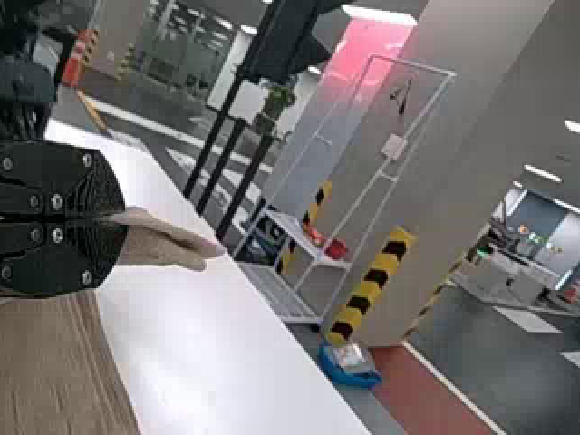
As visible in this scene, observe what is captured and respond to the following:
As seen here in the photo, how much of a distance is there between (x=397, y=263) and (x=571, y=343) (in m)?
5.91

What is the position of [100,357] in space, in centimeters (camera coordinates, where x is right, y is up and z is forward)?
(-14.4, -10.7, 28.7)

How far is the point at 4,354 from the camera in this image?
252 millimetres

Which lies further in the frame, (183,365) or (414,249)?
(414,249)

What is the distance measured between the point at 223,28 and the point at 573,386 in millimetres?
7449

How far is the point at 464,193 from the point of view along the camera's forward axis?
2.27 m

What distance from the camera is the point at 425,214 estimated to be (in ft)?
7.02

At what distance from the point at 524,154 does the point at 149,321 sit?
260.5 centimetres

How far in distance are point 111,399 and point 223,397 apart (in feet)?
0.41

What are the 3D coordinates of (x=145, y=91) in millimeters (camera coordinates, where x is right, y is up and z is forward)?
(-2915, 2545, 7695)

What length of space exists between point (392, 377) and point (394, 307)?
413 mm

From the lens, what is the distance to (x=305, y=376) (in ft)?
1.49

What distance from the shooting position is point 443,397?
249.8cm

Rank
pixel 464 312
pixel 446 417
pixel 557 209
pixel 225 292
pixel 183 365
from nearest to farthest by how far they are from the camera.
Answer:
pixel 183 365 < pixel 225 292 < pixel 446 417 < pixel 464 312 < pixel 557 209

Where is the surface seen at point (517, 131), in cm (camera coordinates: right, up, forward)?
(124.7, 47.6, 226.2)

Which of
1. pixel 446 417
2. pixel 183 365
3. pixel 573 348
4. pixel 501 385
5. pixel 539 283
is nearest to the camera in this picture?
pixel 183 365

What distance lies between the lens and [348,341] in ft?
7.82

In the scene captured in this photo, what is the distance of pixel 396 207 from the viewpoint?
7.302 feet

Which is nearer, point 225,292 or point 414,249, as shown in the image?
point 225,292

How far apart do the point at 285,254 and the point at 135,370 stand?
93.85 inches

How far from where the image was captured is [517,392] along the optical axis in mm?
3303

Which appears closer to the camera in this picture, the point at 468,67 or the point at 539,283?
the point at 468,67

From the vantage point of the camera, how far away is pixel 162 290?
46.8 cm
